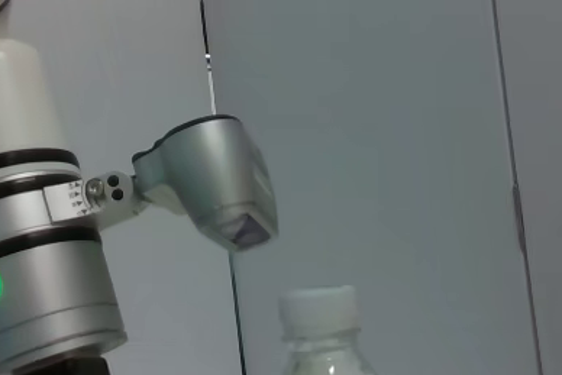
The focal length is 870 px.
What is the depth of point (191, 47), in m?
0.93
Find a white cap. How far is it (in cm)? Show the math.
Position in the image: (319, 313)
Endpoints: (282, 316), (357, 309)
Size in the image = sqrt((357 - 282)**2 + (316 - 309)**2) = 75 px
True size ~ 3.0 cm
Depth = focal length * true size / size in the image = 870 * 3.0 / 75 = 34.8 cm
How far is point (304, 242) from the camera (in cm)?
83.2
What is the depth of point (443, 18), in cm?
67.0
